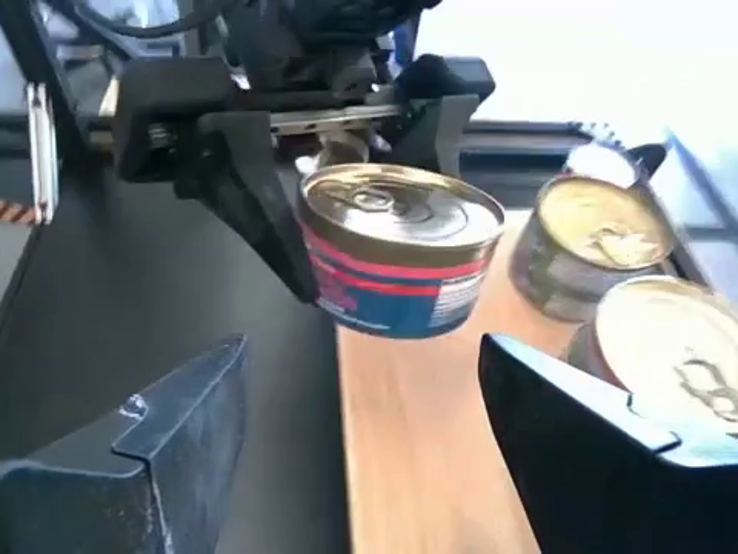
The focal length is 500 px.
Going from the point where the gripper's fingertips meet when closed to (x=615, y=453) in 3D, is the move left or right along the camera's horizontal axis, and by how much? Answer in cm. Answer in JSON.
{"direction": "right", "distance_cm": 3.0}

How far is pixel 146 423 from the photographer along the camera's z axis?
0.210 ft

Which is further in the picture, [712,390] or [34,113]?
[34,113]

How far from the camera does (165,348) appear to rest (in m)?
0.478

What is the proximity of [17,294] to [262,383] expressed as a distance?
0.917ft

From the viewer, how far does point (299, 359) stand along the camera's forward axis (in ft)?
1.600

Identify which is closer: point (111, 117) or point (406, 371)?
point (406, 371)

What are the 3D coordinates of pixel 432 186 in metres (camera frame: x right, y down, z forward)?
(0.029, -0.042, 0.238)

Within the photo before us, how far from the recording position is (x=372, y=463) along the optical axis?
296 mm

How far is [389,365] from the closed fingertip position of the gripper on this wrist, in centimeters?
23.0

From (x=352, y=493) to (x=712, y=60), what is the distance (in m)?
3.288

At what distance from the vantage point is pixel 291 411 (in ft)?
1.497

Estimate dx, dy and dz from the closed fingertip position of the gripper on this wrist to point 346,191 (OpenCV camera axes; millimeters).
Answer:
(-12, -54, 103)

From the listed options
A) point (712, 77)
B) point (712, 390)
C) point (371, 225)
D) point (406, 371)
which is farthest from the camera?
point (712, 77)

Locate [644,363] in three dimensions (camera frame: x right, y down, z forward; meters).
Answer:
(0.138, 0.044, 0.261)

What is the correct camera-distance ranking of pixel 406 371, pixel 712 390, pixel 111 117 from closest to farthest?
pixel 712 390, pixel 406 371, pixel 111 117

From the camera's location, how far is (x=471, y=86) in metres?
0.259

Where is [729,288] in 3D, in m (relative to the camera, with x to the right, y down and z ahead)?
(1.201, 0.038, 1.755)

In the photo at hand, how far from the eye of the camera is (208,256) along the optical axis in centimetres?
55.1

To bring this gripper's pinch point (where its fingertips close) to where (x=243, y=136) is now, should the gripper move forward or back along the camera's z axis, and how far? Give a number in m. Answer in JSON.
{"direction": "forward", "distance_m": 0.081}

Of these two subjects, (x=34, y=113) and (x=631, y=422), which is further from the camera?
(x=34, y=113)

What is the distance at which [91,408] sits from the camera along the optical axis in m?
0.435

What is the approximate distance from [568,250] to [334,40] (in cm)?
19.9

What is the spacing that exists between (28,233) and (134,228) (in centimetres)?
12.0

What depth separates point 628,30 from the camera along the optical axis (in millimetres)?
2871

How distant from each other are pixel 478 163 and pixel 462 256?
533 millimetres

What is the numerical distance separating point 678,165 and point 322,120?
2.353m
